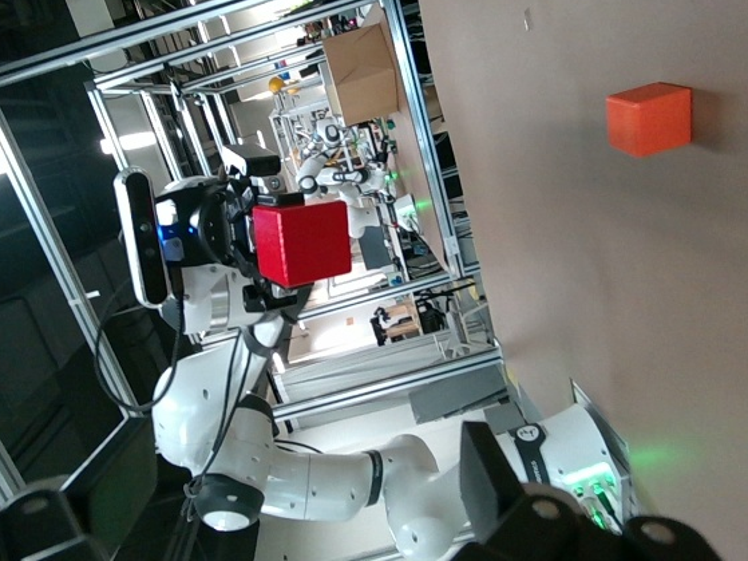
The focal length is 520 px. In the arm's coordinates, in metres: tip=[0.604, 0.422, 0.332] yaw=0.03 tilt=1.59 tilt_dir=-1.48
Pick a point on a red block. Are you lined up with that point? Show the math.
Red block: pixel (650, 115)
Going straight down, the gripper lands: right of the picture
Gap right in the picture ≈ -0.035 m
Gap up in the picture ≈ -0.290 m
Picture right, in the arm's axes = (cos(yaw), sin(yaw)) = (cos(0.03), sin(0.03)) = (1.000, 0.030)
Picture up, in the arm's axes = (-sin(yaw), cos(yaw)) = (-0.030, 1.000)
Move = gap right · picture right + gap up · picture up = -0.035 · (1.000, 0.030) + (-0.290) · (-0.030, 1.000) = (-0.026, -0.291) m
Target = tip + move = (0.604, 0.422) + (-0.026, -0.291) = (0.578, 0.131) m
Distance to move = √((-0.026)² + (-0.291)²) = 0.292 m
Lined up (within 0.02 m)? 0.292 ≥ 0.02, so no
